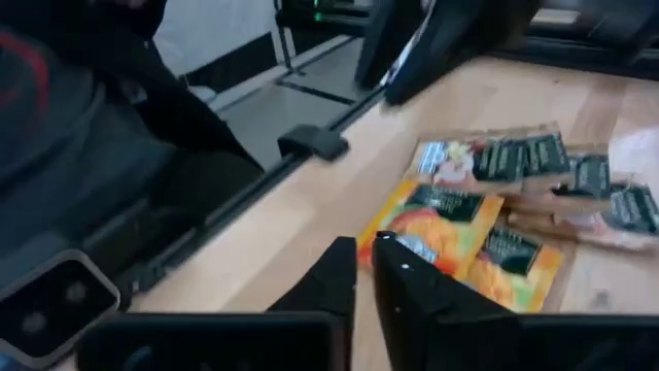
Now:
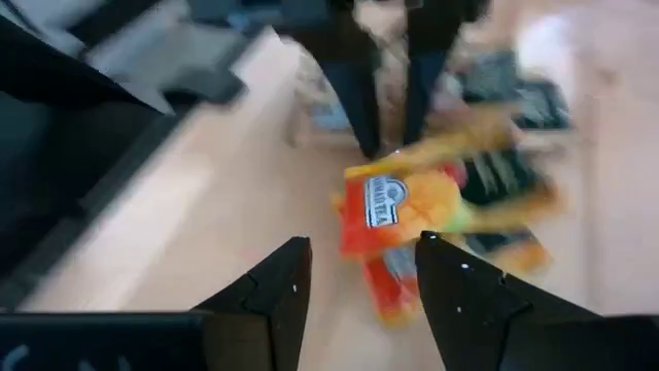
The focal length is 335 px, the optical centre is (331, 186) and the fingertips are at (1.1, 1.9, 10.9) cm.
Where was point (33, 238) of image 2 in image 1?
[172, 237]
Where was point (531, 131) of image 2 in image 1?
[623, 231]
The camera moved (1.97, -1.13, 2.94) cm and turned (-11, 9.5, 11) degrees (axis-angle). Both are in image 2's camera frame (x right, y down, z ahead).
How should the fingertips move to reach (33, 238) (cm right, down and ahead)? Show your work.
In image 1: (172, 237)
Lens distortion: small
With the camera's turn undone = (172, 237) rotated by (11, -9.5, -11) degrees = (110, 211)
Parallax in x = 110 − 33 = 77 px
Pixels from centre = 110 − 331 = -221 px
Depth = (focal length × move right − pixels from centre × move ahead) ÷ parallax = (335 × 1.97 − (-221) × 2.94) ÷ 77 = (659.95 − (-649.74)) ÷ 77 = 1309.69 ÷ 77 = 17.0 cm
Right of the camera ≈ -15.3 cm
Down from the camera ≈ 2.7 cm
From the fingertips = (right, down, depth) − fingertips = (-15.3, 2.7, 17.0) − (1.1, 1.9, 10.9) = (-16.4, 0.8, 6.1) cm
Is that point where the fingertips would close? no
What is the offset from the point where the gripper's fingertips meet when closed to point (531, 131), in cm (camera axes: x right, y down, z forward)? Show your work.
In image 1: (623, 231)
Lens distortion: small, but there's too little parallax to triangulate reliably
Depth by eye ≈ 17.4 cm
Right of the camera = (x − centre x) × depth ÷ focal length = (531 − 331) × 17.4 ÷ 335 = 10.4 cm
Down from the camera = (y − centre y) × depth ÷ focal length = (131 − 186) × 17.4 ÷ 335 = -2.9 cm
From the fingertips = (right, down, depth) − fingertips = (10.4, -2.9, 17.4) − (1.1, 1.9, 10.9) = (9.3, -4.8, 6.5) cm
Is that point where the fingertips would close? no
